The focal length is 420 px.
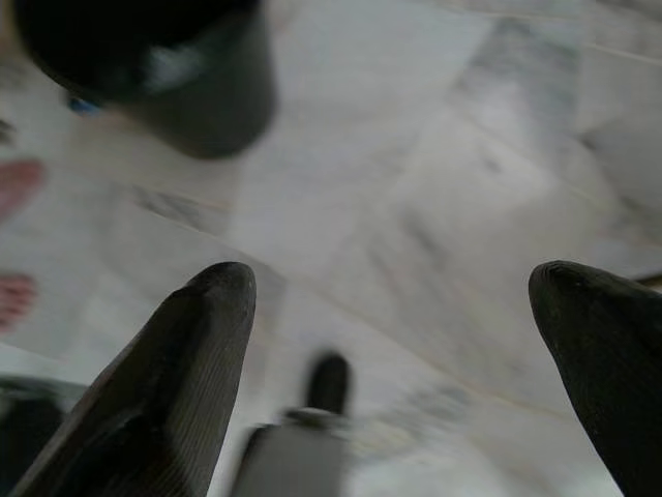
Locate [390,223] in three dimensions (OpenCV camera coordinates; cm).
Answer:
(10.2, -3.3, 69.2)

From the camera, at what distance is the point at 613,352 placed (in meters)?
0.070

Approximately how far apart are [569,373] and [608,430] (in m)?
0.013

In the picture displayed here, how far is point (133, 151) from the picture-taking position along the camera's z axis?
2.663 ft

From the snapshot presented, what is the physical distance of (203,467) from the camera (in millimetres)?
72

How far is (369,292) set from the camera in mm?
676

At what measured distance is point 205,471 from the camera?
74 mm

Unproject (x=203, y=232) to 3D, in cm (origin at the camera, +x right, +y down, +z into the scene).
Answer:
(-21.8, -1.8, 72.9)

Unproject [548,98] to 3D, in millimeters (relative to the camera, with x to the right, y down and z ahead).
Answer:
(419, -274, 794)

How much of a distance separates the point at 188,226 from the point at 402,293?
15.29 inches

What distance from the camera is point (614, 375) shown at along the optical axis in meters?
0.070

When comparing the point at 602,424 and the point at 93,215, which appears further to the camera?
the point at 93,215

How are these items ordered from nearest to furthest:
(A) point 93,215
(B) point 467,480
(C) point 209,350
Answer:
(C) point 209,350 → (B) point 467,480 → (A) point 93,215

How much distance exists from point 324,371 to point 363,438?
121 millimetres

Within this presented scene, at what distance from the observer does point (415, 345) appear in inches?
26.01

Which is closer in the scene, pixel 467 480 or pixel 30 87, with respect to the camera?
pixel 467 480

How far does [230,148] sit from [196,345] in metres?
0.700

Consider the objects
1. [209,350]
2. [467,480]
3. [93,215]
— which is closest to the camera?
[209,350]

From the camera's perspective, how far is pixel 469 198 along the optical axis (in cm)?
70.0

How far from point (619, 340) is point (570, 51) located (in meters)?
0.948

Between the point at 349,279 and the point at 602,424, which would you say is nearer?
the point at 602,424

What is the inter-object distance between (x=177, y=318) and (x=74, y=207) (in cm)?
87.9

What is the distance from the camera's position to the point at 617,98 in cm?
82.2
